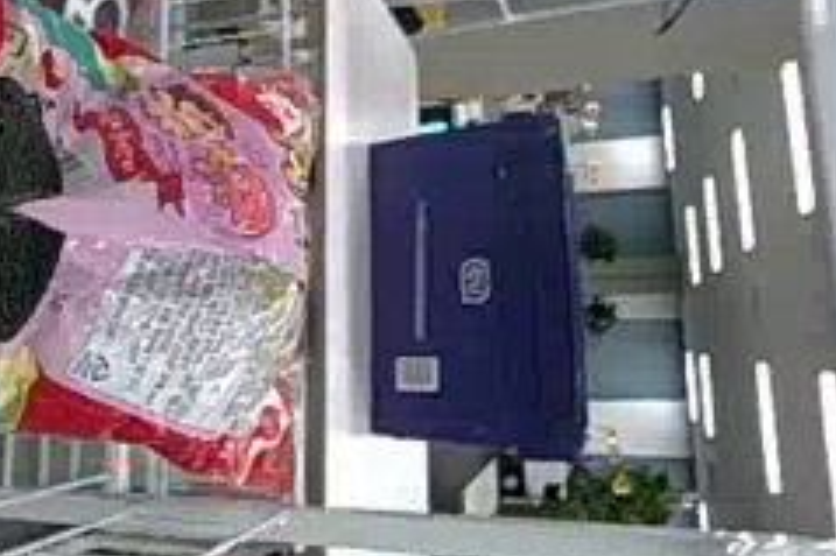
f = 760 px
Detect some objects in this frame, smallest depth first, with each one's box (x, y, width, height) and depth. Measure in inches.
- blue box: [371, 119, 217, 339], 47.0 in
- green potted plant: [504, 462, 178, 63], 312.5 in

